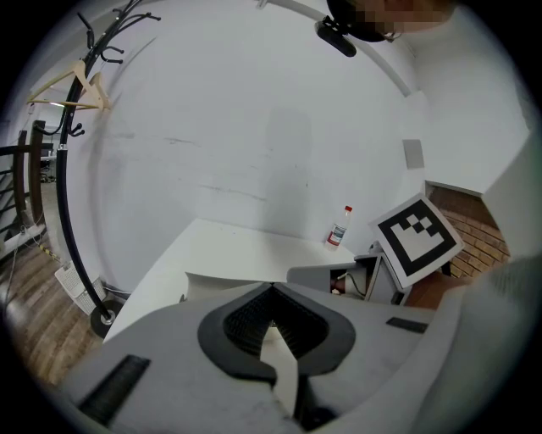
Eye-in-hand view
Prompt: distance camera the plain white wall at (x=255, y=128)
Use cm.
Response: Roughly 45.4 cm from the viewpoint.

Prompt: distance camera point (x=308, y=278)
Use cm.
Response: Roughly 14.4 cm from the viewpoint.

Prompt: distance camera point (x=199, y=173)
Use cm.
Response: Roughly 45.9 cm from the viewpoint.

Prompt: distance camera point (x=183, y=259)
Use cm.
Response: Roughly 26.4 cm from the viewpoint.

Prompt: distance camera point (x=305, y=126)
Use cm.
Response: Roughly 48.7 cm from the viewpoint.

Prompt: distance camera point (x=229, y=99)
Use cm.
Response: Roughly 39.6 cm from the viewpoint.

